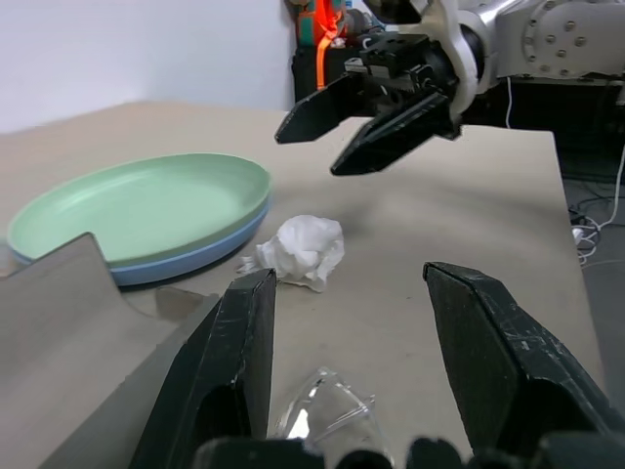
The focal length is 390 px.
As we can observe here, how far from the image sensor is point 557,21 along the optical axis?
9.37 inches

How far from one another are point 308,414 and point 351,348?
0.160 ft

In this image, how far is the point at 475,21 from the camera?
24.2 cm

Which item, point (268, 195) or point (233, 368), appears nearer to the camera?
point (233, 368)

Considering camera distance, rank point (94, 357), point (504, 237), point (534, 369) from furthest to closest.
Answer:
point (504, 237) → point (94, 357) → point (534, 369)

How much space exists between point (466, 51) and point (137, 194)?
0.305 meters

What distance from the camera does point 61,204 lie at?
1.115ft

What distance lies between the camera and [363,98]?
28.0 cm

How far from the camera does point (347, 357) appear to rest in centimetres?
20.0

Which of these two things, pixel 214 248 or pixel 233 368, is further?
pixel 214 248

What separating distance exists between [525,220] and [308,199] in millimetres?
190

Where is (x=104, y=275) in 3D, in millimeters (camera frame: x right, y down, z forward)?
(-122, 23, 225)

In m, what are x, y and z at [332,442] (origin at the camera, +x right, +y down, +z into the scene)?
(0.008, 0.083, 0.154)

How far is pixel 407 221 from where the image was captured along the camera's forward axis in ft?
1.067

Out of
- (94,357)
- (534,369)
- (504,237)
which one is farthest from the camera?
(504,237)

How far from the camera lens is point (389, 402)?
174mm

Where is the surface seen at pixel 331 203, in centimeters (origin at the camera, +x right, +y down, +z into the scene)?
(1.7, -3.0, 35.1)

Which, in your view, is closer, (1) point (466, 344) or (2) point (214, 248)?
(1) point (466, 344)

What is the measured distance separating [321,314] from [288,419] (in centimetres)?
7.6

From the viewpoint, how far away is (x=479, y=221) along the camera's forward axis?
12.80 inches

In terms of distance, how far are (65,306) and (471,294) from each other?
21.2cm

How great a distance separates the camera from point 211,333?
7.0cm

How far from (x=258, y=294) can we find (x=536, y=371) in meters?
0.052
